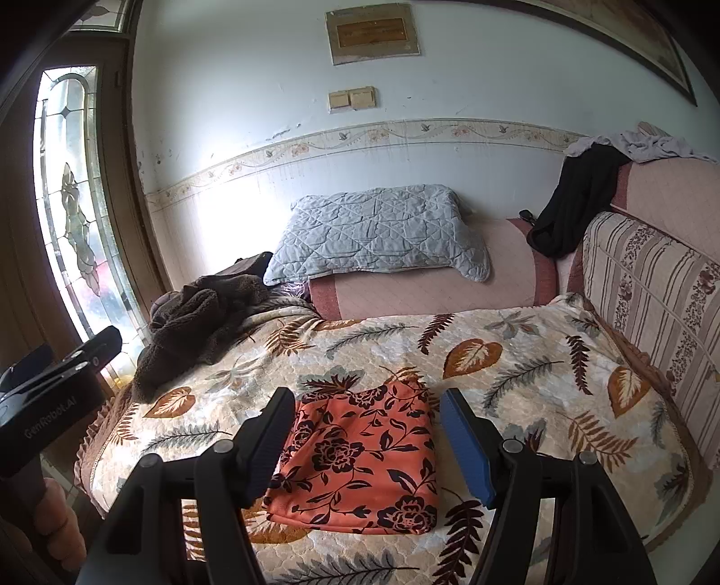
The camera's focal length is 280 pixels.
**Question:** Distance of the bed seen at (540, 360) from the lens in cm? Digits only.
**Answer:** 53.9

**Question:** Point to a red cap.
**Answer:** red cap not found

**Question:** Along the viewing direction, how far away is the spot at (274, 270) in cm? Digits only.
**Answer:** 78.2

